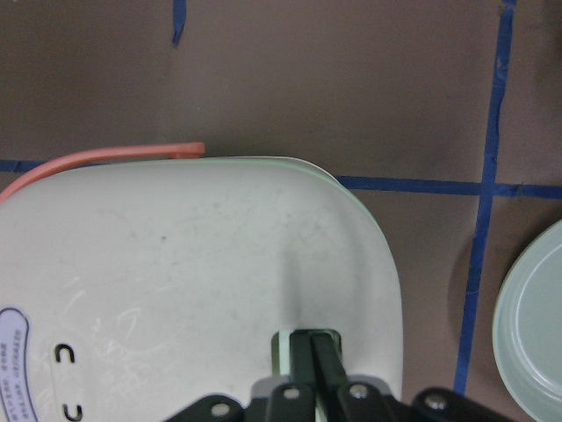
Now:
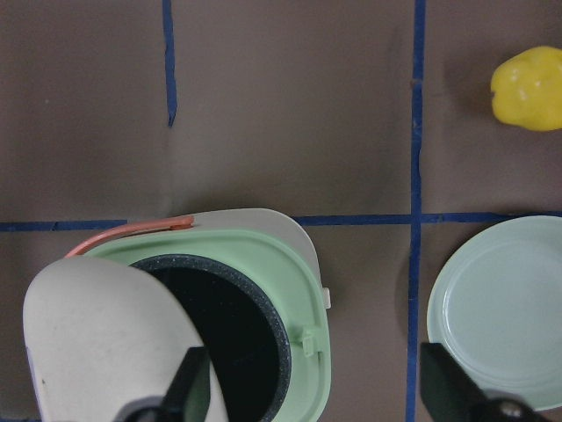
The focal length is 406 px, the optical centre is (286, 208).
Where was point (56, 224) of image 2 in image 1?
[19, 164]
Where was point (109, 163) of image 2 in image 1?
[92, 88]
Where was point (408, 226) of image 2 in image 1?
[476, 198]
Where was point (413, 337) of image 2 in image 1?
[466, 341]
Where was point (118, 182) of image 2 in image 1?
[103, 114]
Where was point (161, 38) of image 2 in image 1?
out of view
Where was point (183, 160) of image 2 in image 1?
[190, 90]
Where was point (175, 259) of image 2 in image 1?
moved
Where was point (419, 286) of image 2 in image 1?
[481, 277]
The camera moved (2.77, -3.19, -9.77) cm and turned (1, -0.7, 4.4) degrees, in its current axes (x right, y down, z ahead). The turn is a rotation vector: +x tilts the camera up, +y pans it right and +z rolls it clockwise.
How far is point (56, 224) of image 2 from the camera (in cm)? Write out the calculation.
Match in image 1: (19, 164)
Lens distortion: small
Without the rotation = (19, 164) rotated by (-1, 0.7, -4.4) degrees = (24, 192)
Shift in x = 24 - 56 = -32 px
Pixels from centre = 24 - 286 = -262 px
Depth = (focal length * move right - pixels from centre * move ahead) / shift = (406 * 2.77 - (-262) * (-9.77)) / (-32) = (1124.62 - 2559.74) / (-32) = -1435.12 / (-32) = 44.8 cm
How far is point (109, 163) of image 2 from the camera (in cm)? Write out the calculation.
Match in image 1: (92, 88)
Lens distortion: small
Without the rotation = (92, 88) rotated by (-1, 0.7, -4.4) degrees = (91, 111)
Shift in y = 111 - 163 = -52 px
Pixels from centre = 111 - 208 = -97 px
Depth = (focal length * move down - pixels from centre * move ahead) / shift = (406 * (-3.19) - (-97) * (-9.77)) / (-52) = (-1295.14 - 947.69) / (-52) = -2242.83 / (-52) = 43.1 cm
